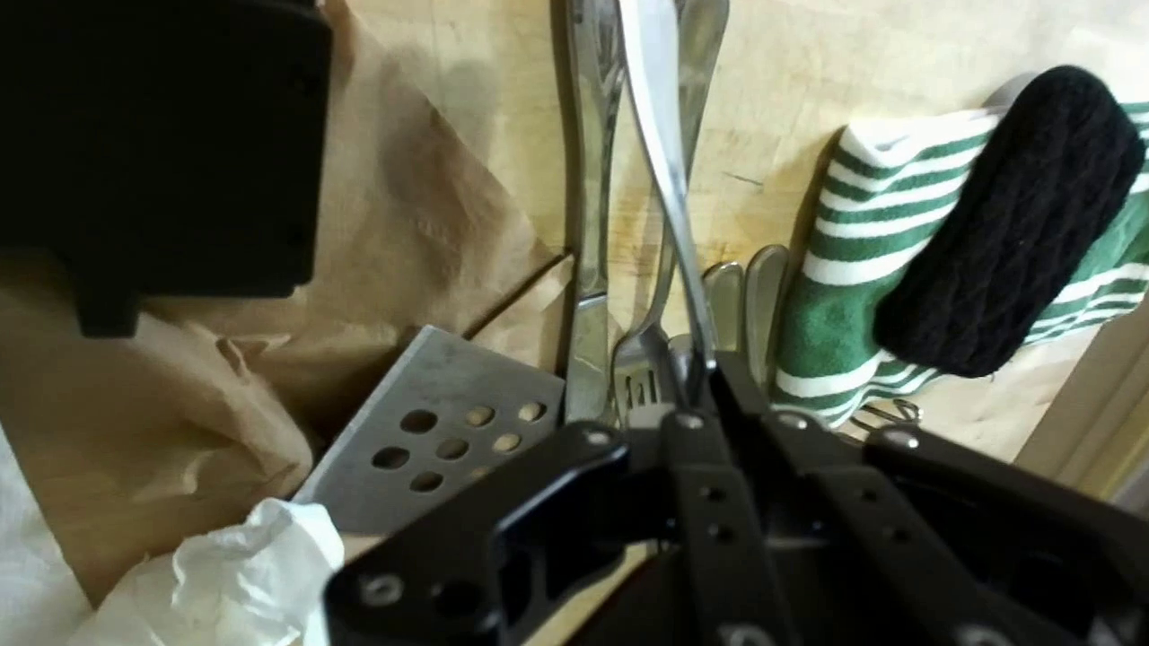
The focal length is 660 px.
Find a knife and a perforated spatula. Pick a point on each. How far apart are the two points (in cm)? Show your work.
Knife: at (592, 234), depth ~ 24.0 cm
Perforated spatula: at (467, 432), depth ~ 25.3 cm
Difference across the image ~ 8.8 cm
Depth difference = 25.3 - 24.0 = 1.3 cm
Total distance = sqrt(difference across the image**2 + depth difference**2) = sqrt(8.8**2 + 1.3**2) = 8.9 cm
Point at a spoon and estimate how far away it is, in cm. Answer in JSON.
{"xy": [666, 161], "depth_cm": 14.7}
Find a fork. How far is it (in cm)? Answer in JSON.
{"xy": [643, 363], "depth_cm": 29.2}
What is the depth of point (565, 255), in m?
0.243
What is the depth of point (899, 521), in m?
0.091
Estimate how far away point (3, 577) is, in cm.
19.7
